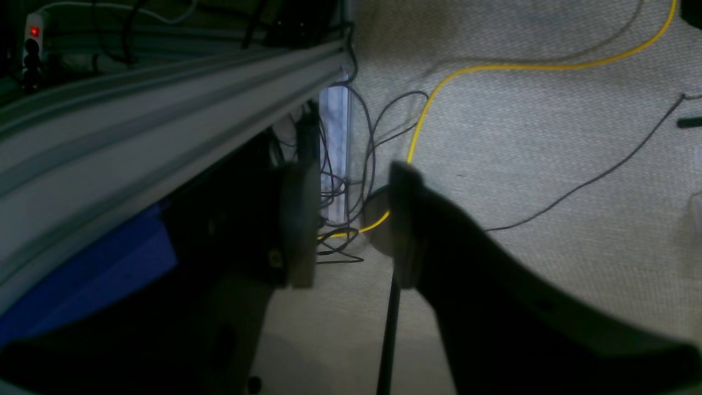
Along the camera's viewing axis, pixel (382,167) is 70 centimeters out.
